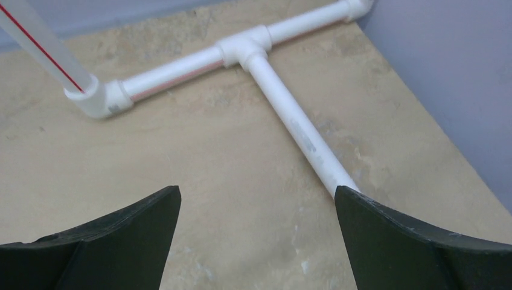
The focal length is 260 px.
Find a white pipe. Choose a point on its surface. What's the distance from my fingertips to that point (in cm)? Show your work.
Where the fingertips would meet: at (257, 195), depth ≈ 14.8 cm
White pipe: at (22, 23), depth ≈ 18.7 cm
Forward = object depth − fingertip depth = 18.7 − 14.8 = 3.9 cm
Right of the fingertips ≈ -17.0 cm
Down from the fingertips ≈ -11.6 cm
Straight-line distance = √(forward² + right² + down²) = √(3.9² + (-17.0)² + (-11.6)²) = 20.9 cm
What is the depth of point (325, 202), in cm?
26.1
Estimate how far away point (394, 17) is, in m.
0.347
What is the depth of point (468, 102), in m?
0.292
